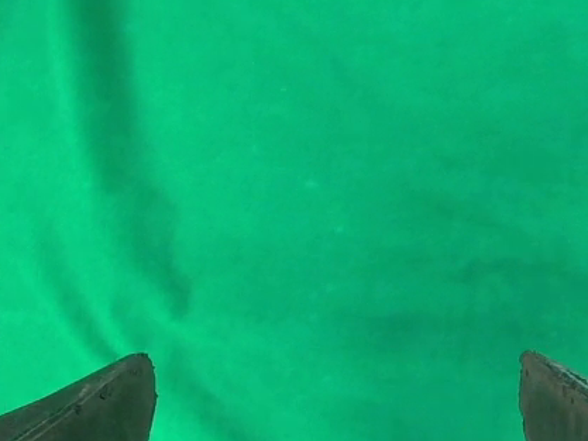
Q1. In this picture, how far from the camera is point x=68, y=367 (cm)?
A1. 25.0 centimetres.

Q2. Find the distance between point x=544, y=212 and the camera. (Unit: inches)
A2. 7.3 inches.

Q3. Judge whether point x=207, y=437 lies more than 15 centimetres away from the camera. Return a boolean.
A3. True

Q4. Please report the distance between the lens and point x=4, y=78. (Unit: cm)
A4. 25.0 centimetres.

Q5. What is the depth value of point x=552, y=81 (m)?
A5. 0.184 metres.

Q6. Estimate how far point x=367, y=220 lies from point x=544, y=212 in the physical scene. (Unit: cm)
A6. 5.7 centimetres.

